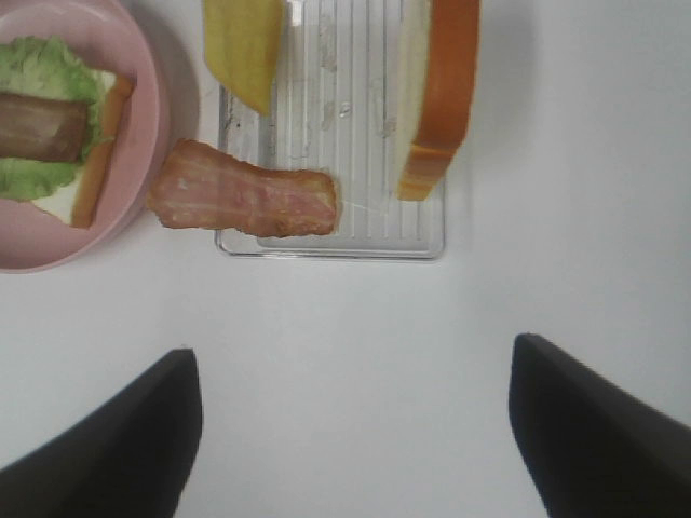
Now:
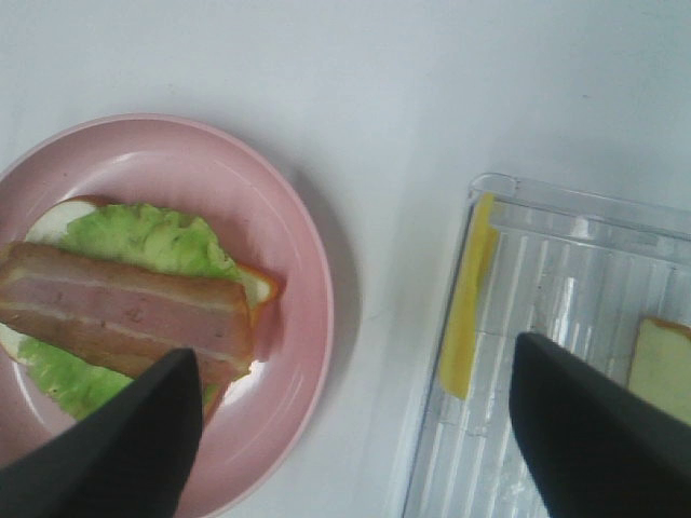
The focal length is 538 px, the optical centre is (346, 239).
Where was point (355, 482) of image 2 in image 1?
hidden
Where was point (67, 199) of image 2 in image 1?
out of view
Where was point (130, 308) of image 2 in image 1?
[17, 112]
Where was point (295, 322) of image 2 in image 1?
[146, 106]
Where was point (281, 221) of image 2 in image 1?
[121, 33]
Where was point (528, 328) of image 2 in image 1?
[323, 70]
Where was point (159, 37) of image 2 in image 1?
out of view
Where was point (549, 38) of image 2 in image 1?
out of view
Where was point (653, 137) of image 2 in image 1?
out of view
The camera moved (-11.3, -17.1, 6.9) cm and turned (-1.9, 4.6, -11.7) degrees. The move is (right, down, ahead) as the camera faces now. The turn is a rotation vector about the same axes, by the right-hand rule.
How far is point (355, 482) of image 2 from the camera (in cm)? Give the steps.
Match in image 1: hidden, so can't triangulate
Estimated depth ≈ 28.2 cm
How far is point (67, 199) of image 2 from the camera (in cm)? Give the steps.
Match in image 1: out of view, so can't triangulate
Estimated depth ≈ 28.4 cm
